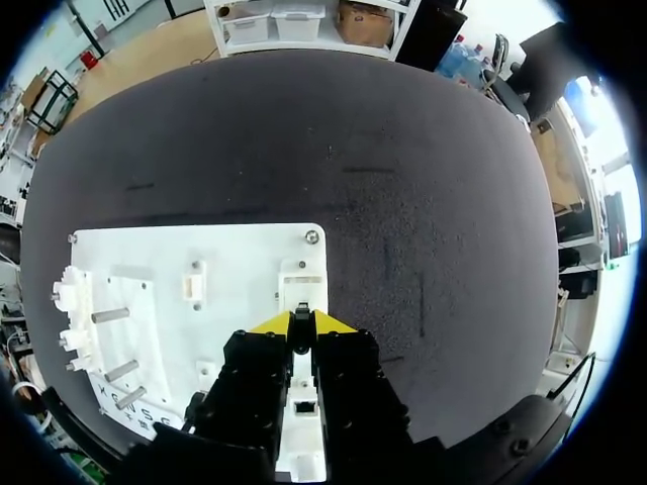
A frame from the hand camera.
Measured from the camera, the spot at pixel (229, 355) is 6.8 cm away.
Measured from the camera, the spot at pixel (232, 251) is 14.4 cm away.
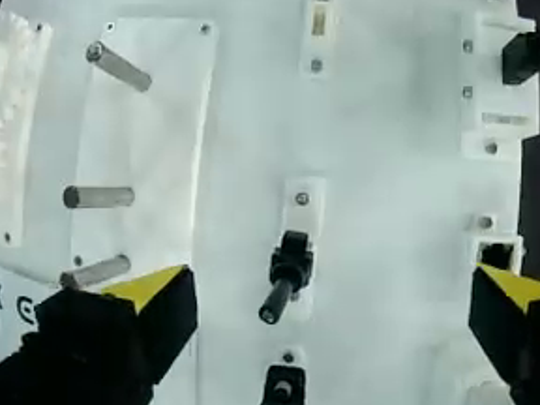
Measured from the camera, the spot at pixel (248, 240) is 16.6 cm away.
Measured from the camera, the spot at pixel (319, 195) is 15.9 cm away.
